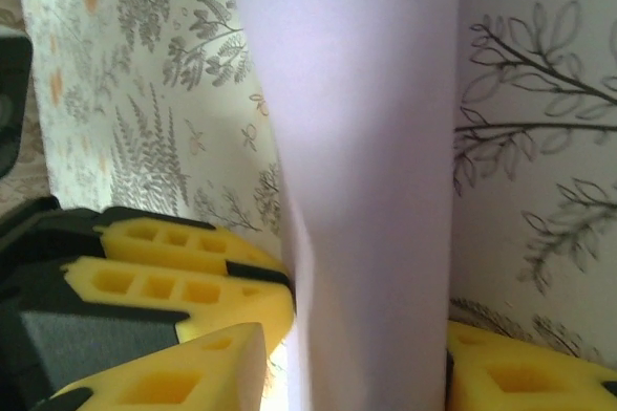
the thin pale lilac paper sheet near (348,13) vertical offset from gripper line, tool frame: 0.068 meters up
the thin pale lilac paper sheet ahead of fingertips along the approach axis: 0.021 meters
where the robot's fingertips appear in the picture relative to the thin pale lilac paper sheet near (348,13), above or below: below
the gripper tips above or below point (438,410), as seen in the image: above
